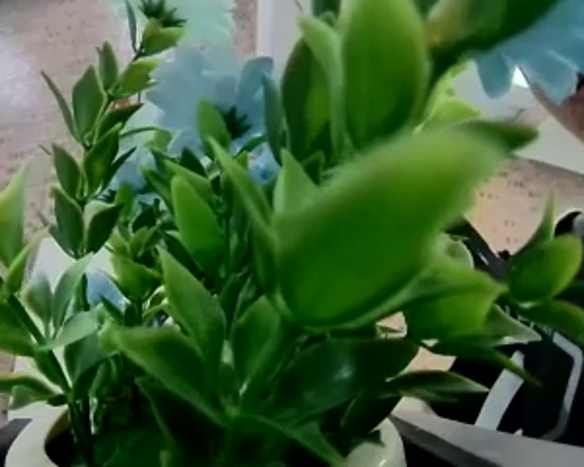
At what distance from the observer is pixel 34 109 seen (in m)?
1.666

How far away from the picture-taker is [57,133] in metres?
1.641

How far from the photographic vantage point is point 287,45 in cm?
140.0

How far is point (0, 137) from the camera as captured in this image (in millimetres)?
1548

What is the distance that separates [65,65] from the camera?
1.832 metres

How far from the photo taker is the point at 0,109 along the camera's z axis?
1.614 meters

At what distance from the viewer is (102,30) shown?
6.565 feet

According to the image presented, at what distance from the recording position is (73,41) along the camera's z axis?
1922mm
